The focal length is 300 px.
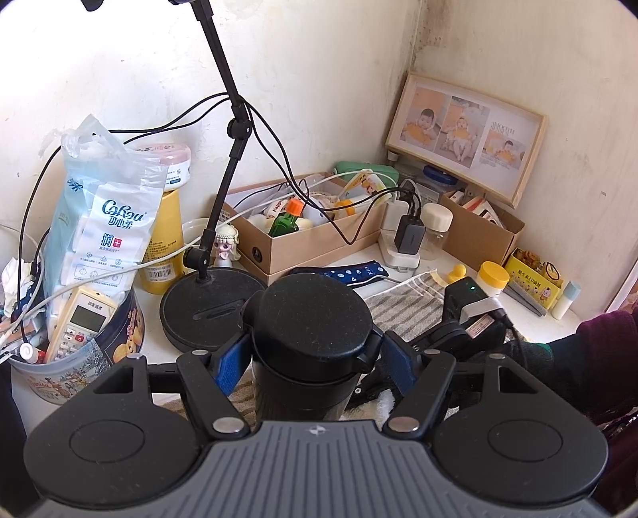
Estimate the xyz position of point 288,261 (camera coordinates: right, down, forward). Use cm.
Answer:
(-4.2, -0.7, 45.9)

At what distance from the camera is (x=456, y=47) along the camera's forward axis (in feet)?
1.757

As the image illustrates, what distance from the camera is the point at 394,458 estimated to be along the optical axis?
4.9 centimetres

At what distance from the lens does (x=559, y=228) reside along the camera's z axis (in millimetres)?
509

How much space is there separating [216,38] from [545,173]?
0.672 meters

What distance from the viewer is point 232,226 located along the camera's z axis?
443mm

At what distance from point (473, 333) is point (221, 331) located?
0.285 m

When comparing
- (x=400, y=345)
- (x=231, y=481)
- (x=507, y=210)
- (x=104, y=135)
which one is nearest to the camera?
(x=231, y=481)

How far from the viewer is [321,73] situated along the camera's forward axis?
513 mm

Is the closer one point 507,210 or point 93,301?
point 93,301

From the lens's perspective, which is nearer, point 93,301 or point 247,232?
point 93,301

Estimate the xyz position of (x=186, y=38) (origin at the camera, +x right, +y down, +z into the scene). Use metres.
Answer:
(-0.193, -0.338, 0.318)

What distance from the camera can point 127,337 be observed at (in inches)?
11.78

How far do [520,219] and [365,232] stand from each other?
0.390 metres

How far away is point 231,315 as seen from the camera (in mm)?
376

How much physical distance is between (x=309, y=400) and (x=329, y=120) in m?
0.608

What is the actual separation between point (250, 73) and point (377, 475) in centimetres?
54.2

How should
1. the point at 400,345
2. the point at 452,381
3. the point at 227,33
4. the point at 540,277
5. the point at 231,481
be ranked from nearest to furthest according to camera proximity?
the point at 231,481 < the point at 452,381 < the point at 400,345 < the point at 227,33 < the point at 540,277

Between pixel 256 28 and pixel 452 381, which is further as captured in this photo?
pixel 256 28

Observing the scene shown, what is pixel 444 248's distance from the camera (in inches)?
25.29

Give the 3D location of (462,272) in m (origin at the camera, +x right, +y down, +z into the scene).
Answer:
(0.282, 0.014, 0.528)

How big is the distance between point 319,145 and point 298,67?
18.8 centimetres

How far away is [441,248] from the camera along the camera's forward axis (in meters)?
0.642
